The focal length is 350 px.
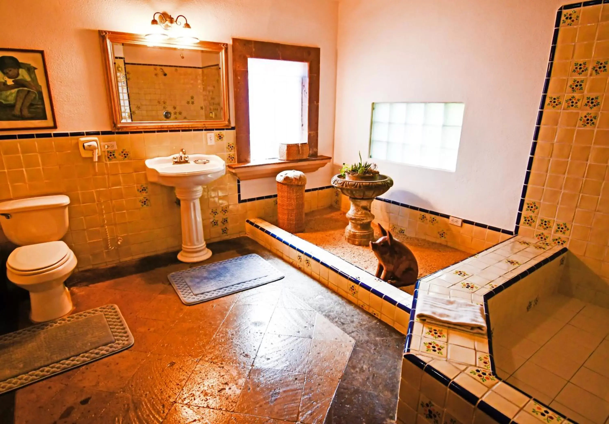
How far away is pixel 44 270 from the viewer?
2283mm

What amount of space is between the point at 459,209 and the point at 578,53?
4.90ft

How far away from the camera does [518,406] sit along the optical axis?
1.32 metres

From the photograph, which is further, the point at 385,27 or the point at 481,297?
the point at 385,27

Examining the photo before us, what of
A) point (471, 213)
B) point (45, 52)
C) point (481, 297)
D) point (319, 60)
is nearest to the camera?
point (481, 297)

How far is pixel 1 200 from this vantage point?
2727 mm

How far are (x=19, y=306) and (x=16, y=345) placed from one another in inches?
23.4

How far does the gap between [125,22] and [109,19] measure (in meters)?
0.12

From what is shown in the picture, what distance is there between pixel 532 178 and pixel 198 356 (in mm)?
2839

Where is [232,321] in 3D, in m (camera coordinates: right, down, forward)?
(-0.51, 0.78, 2.48)

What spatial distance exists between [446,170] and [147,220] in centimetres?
301

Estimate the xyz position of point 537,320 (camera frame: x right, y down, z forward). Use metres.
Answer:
(1.63, 0.76, 2.43)

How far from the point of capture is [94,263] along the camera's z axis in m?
3.27

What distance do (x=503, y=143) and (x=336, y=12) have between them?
2578 mm

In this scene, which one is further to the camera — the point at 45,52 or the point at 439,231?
the point at 439,231

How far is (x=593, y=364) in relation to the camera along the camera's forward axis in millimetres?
2033

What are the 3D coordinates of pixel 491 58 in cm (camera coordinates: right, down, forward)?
(158, -129, 293)

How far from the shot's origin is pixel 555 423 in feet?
4.14

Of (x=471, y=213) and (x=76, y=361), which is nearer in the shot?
(x=76, y=361)

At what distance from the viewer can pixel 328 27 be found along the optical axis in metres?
4.21

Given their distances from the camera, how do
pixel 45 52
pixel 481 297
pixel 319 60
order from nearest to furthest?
pixel 481 297, pixel 45 52, pixel 319 60

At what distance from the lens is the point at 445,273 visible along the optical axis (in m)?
2.35

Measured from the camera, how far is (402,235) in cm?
389
